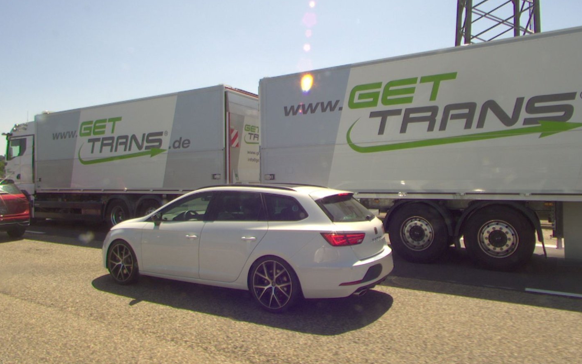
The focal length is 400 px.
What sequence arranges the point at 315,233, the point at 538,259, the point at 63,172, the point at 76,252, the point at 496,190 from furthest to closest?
the point at 63,172
the point at 76,252
the point at 538,259
the point at 496,190
the point at 315,233

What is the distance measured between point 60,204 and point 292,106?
8.90 metres

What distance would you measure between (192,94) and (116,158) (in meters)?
3.32

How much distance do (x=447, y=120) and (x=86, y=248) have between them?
8100 mm

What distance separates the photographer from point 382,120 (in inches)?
295

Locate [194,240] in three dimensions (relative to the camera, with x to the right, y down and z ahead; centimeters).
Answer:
(-124, 72, 519)

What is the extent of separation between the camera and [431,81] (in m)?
7.05

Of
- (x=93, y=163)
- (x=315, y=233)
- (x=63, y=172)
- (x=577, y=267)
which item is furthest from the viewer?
(x=63, y=172)

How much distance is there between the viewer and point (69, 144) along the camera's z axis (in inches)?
496

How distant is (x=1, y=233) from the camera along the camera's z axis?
11702 millimetres

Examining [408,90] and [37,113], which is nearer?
[408,90]

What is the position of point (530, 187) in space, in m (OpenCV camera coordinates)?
(3.84, 0.09, 6.49)

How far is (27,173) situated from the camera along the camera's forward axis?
13.9 m

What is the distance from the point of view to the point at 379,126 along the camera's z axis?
7.51 metres

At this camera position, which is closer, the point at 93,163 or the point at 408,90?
the point at 408,90

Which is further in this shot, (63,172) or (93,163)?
(63,172)

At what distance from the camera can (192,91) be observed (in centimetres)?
983

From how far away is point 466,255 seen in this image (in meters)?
8.05

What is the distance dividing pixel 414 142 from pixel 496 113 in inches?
53.8

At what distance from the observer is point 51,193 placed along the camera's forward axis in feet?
44.9

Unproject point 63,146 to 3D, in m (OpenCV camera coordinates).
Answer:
(-7.17, -1.08, 12.68)

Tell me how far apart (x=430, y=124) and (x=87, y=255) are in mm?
7085

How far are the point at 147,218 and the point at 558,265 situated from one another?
22.7 feet
